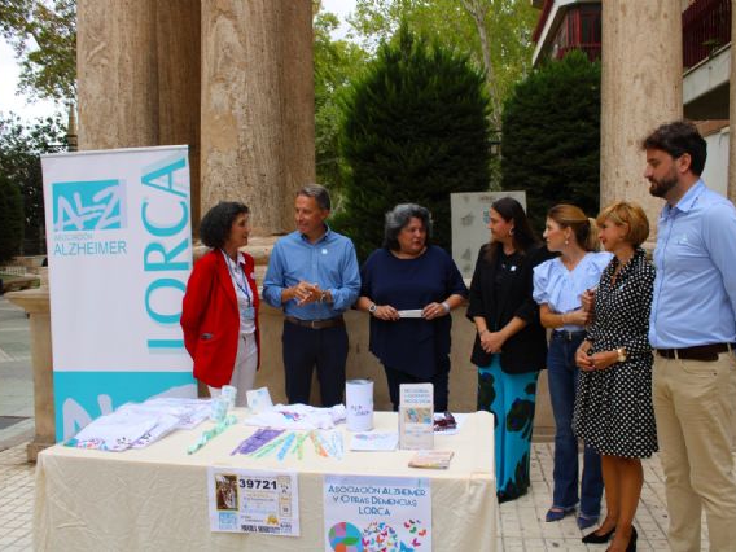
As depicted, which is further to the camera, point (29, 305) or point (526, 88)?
point (526, 88)

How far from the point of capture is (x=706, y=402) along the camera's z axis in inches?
123

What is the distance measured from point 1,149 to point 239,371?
46.1 metres

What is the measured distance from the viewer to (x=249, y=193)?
591cm

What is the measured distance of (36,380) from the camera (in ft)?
20.0

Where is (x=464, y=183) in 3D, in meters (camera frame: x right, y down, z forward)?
(1.56, -1.49, 11.61)

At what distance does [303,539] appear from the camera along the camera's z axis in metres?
2.70

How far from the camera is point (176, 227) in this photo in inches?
195

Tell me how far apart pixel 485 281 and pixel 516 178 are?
926cm

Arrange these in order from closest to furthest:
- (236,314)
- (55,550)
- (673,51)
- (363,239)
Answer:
(55,550) < (236,314) < (673,51) < (363,239)

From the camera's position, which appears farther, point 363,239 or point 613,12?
point 363,239

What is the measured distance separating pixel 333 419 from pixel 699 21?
15279mm

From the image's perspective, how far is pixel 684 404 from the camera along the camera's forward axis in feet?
10.4

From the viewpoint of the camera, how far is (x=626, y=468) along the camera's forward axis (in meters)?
3.77

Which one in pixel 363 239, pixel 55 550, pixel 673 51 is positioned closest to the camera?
pixel 55 550

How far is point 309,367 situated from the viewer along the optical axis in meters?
4.95

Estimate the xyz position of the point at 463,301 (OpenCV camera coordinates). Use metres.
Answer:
(0.63, 0.17, 4.78)

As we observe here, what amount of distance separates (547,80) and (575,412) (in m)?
10.5

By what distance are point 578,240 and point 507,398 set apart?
1.13m

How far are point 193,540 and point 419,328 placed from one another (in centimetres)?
221

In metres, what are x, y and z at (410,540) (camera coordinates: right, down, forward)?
(0.15, 0.95, 2.59)

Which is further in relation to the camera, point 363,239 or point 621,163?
point 363,239

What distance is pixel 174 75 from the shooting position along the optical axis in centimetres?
761
